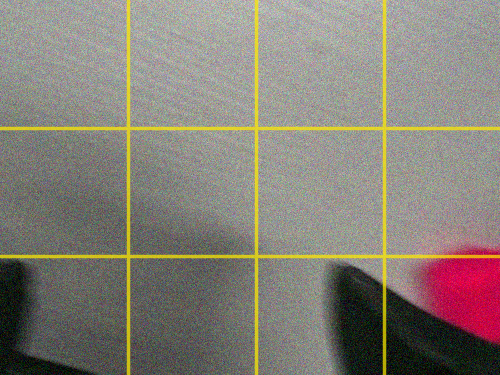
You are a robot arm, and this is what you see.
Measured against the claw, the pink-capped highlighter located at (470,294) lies right.
